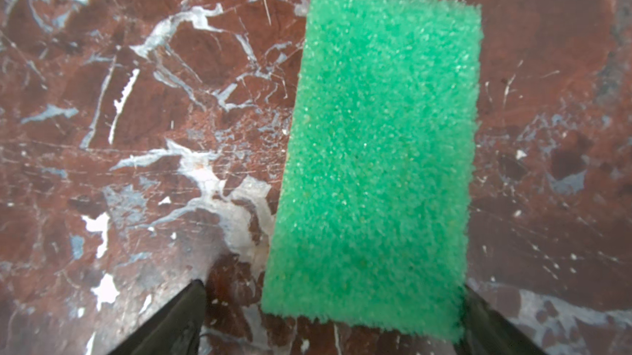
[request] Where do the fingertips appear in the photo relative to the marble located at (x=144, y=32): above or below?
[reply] below
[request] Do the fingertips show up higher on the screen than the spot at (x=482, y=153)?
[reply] no
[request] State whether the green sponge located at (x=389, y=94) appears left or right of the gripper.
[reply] right
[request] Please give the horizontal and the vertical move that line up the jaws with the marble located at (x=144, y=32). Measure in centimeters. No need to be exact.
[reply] 8 left, 8 up
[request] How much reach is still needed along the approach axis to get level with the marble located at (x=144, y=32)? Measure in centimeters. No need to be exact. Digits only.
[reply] 6
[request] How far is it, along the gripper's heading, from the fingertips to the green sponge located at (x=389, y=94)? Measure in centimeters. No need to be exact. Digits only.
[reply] 4
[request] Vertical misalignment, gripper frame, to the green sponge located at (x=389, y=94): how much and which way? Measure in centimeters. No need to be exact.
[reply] 6 up
